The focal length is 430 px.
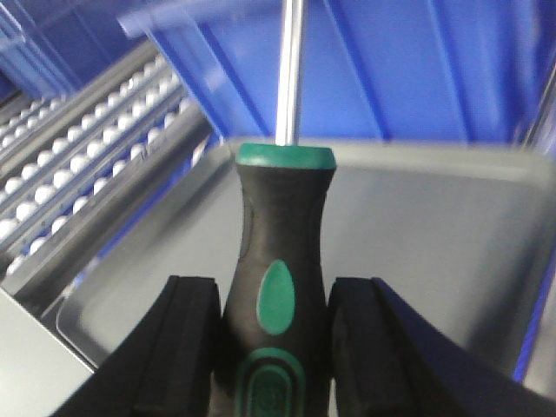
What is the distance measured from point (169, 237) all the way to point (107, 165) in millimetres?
251

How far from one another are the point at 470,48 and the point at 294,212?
0.21 metres

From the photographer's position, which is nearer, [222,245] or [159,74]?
[222,245]

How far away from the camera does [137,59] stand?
0.82m

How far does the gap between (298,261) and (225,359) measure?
2.8cm

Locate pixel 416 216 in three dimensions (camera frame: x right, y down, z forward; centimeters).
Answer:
(9.5, 1.5, 29.4)

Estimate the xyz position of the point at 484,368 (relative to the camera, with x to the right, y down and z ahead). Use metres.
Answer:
(0.035, 0.030, 0.074)

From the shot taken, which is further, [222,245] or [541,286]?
[222,245]

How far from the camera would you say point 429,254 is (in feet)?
0.88

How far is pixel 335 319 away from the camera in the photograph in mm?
101

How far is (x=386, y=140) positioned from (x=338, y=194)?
59 millimetres

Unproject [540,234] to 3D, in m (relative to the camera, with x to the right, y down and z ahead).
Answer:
(0.148, 0.023, 0.244)

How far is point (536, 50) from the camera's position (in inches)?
9.89

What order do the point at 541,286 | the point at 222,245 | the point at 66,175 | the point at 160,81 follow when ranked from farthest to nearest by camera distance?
the point at 160,81, the point at 66,175, the point at 222,245, the point at 541,286

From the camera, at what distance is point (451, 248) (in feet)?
0.87

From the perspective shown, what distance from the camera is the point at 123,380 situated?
0.07 m

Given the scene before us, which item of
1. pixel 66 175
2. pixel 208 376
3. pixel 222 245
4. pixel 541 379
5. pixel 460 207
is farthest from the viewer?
pixel 66 175

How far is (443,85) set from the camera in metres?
0.29

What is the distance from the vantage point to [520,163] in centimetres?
27.6

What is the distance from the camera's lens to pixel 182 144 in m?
0.55

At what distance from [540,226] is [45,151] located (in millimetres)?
728

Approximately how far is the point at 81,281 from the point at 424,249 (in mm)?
286
